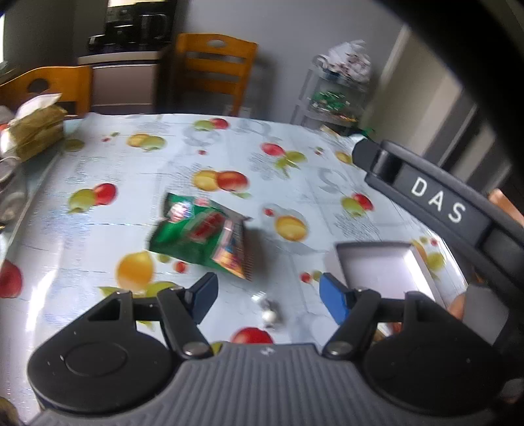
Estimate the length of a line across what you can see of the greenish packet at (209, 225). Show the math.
Real span: about 8.0 cm
Opposite edges: (198, 264), (216, 202)
Apparent span = sqrt((216 - 198)^2 + (264 - 202)^2) = 65 px
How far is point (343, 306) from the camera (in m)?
0.106
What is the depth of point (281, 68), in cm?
125.3
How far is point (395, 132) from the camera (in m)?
1.977
